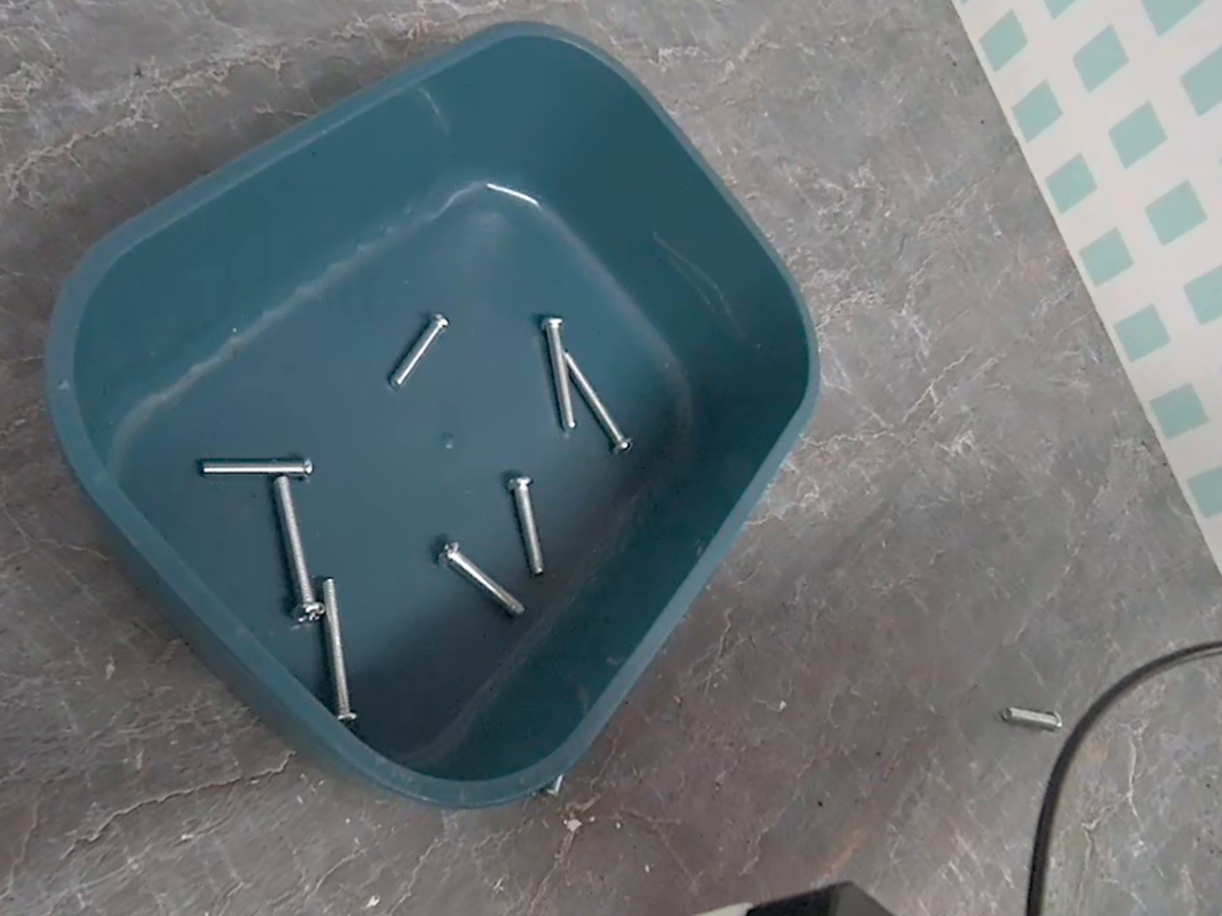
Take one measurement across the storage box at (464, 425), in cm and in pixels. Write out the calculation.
Real span ≈ 16.4 cm
Opposite edges: (251, 154), (650, 662)
Span in pixels = √((650 − 251)² + (662 − 154)²) = 646 px
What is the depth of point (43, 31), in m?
0.285
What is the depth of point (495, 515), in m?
0.312
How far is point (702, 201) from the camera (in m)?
0.332
